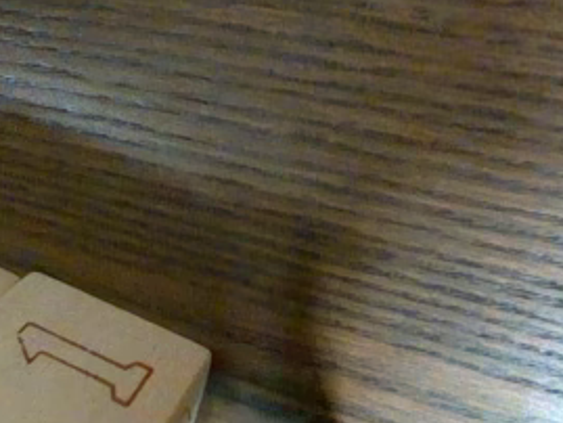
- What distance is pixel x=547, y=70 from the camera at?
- 6.5cm
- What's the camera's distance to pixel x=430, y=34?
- 6.7cm
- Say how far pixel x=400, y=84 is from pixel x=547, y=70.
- 1.3cm
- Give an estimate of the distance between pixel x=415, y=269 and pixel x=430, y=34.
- 2.6cm
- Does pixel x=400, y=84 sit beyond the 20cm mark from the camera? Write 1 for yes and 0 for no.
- 0
